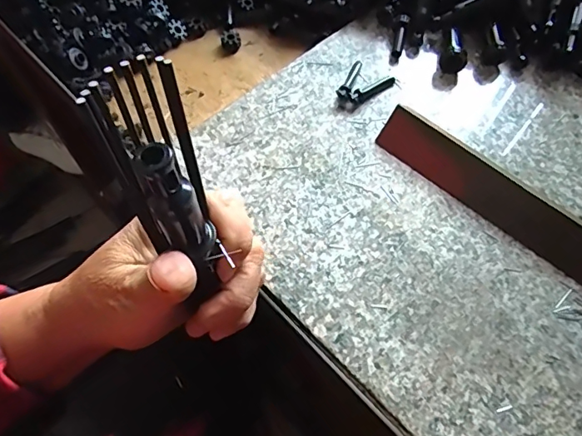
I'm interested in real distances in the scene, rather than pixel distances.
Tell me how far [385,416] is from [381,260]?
4.17 inches

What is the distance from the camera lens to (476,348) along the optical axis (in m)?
0.319

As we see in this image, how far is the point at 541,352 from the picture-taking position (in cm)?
31.9

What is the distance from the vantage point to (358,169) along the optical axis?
0.383 meters

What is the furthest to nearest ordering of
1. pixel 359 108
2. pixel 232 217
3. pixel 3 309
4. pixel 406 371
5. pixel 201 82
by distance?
pixel 201 82, pixel 359 108, pixel 406 371, pixel 3 309, pixel 232 217

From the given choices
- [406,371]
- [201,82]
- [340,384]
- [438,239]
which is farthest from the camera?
[340,384]

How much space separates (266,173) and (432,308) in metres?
0.163

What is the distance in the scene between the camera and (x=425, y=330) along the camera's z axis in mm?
324

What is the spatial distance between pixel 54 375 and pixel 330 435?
755 mm

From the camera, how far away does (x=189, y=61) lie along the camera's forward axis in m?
0.471

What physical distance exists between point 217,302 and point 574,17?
1.369 ft

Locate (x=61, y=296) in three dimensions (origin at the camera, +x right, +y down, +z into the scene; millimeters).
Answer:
(-116, 40, 251)

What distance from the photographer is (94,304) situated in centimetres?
23.3

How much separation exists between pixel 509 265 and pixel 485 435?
0.123m

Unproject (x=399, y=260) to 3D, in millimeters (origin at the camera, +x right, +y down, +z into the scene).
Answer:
(80, 32, 348)

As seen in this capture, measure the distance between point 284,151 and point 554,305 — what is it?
235 mm

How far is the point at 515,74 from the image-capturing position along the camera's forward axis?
0.438m

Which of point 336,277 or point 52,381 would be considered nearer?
point 52,381

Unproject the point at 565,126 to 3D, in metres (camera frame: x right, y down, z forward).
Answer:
(0.245, -0.082, 0.410)

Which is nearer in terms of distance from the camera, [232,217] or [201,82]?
[232,217]

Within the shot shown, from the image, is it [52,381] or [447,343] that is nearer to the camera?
[52,381]

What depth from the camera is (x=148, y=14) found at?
0.457 meters

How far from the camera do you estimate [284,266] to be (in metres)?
0.344
